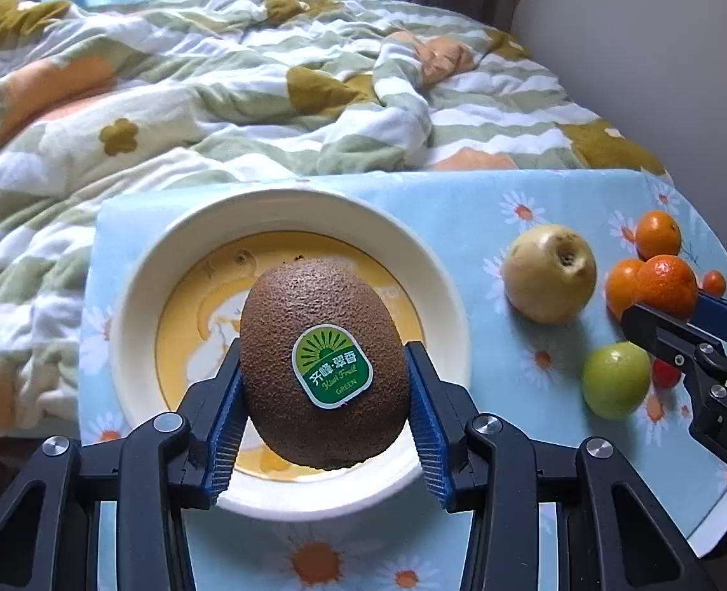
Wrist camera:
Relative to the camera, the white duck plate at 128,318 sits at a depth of 7.3 in.
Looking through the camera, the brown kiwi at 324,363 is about 3.6 in away.
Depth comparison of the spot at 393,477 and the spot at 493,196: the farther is the spot at 493,196.
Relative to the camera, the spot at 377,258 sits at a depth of 10.3 in.
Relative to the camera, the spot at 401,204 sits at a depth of 12.1 in.
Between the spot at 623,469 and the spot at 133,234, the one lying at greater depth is the spot at 133,234.
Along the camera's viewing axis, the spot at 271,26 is 31.3 in out.
